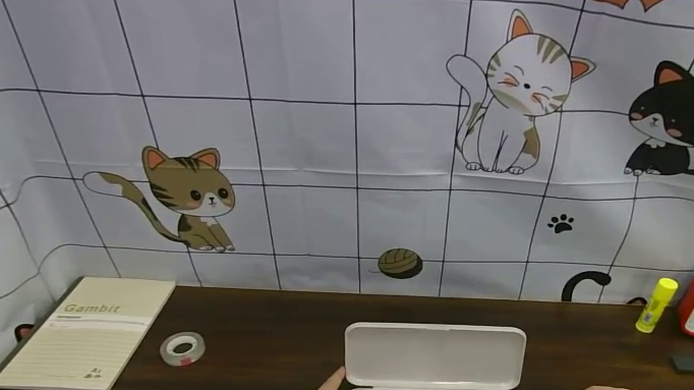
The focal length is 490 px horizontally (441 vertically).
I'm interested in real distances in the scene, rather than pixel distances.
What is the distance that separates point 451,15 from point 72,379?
2.048 ft

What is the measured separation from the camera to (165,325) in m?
0.673

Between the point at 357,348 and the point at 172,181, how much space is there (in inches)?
12.99

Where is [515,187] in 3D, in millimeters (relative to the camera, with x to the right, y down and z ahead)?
(212, -10, 600)

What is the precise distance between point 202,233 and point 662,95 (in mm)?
589

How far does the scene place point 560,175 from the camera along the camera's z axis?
581 millimetres

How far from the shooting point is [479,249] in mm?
652

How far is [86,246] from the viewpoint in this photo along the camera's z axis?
73.7 centimetres

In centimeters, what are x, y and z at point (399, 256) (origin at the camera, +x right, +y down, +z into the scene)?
(7.3, 9.5, 67.4)

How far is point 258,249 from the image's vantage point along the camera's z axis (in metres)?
0.694

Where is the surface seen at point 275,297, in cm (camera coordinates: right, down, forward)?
(-10.3, 16.7, 71.5)

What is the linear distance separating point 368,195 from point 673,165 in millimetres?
376

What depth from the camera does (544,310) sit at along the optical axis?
686 millimetres

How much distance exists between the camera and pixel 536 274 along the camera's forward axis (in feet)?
2.188

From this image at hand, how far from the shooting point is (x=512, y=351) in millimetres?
513

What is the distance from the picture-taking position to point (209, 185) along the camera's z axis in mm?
649
